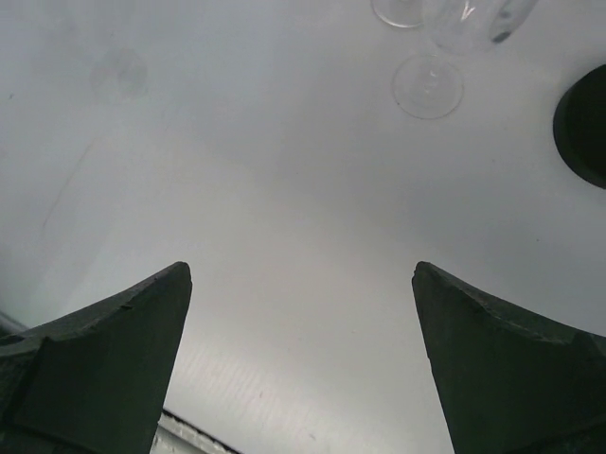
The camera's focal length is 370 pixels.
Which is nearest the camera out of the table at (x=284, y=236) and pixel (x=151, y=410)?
Pixel (x=151, y=410)

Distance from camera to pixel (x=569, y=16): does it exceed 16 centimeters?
Yes

